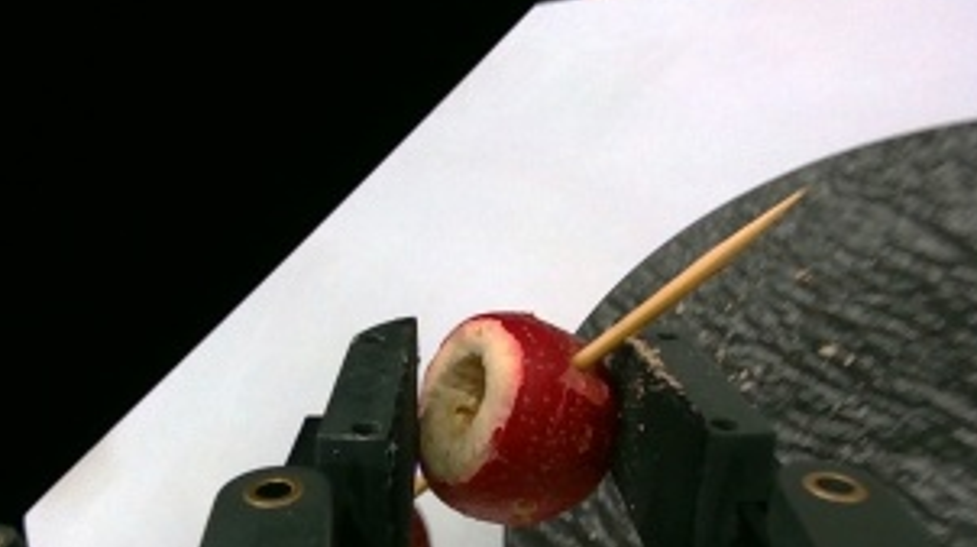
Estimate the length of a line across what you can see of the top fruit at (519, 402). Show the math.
Physical size ≈ 2.9 cm
Endpoints: (519, 312), (519, 525)
Size in pixels = 525 - 312 = 213 px
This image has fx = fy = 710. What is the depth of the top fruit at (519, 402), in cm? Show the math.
Depth = focal length × physical size / size in pixels = 710 × 2.9 / 213 = 9.7 cm
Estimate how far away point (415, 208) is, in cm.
43.2
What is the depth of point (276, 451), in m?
0.342
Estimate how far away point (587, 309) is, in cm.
27.9
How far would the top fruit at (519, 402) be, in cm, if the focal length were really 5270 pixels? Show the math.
Depth = focal length × physical size / size in pixels = 5270 × 2.9 / 213 = 71.8 cm
